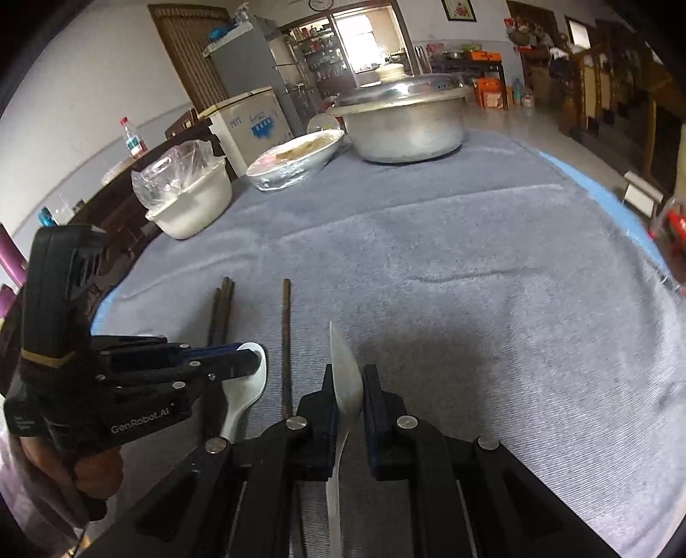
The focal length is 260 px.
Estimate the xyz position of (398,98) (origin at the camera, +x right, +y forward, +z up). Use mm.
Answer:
(60, 242, 243)

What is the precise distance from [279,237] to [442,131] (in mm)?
252

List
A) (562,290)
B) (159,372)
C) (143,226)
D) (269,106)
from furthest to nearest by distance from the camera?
(269,106) → (143,226) → (562,290) → (159,372)

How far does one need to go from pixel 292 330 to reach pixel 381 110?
273 mm

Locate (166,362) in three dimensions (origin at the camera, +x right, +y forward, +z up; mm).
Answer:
(-124, 147, -41)

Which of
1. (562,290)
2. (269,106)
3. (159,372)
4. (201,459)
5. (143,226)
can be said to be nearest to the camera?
(201,459)

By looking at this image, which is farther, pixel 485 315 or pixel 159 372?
pixel 485 315

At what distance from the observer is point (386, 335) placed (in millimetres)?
168

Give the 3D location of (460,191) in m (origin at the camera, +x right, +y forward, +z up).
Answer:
(0.122, 0.249, 0.120)

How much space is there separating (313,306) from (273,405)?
8.1cm

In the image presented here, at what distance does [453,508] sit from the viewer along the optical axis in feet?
0.13

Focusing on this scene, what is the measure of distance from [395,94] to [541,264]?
0.26 m

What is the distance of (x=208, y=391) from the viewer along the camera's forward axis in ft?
0.58

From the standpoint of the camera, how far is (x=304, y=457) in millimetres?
64

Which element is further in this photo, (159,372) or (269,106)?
(269,106)

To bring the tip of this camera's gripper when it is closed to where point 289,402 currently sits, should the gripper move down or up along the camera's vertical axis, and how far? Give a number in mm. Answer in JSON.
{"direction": "down", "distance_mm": 27}

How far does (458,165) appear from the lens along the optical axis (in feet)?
0.94

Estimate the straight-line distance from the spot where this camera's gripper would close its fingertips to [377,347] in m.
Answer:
0.04

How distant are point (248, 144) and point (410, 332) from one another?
6.115ft

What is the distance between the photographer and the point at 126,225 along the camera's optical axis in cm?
44.1

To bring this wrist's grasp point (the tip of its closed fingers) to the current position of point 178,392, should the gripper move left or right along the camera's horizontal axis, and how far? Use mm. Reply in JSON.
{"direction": "left", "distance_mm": 84}

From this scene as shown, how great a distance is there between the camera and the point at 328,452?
0.07 m

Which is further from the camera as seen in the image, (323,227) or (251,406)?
(323,227)

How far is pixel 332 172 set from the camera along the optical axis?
0.37 meters

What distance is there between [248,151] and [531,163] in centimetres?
176.4

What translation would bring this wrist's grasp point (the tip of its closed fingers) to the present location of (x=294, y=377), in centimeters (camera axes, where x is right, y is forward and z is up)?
(-3.6, 3.9, -1.3)

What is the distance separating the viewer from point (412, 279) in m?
0.19
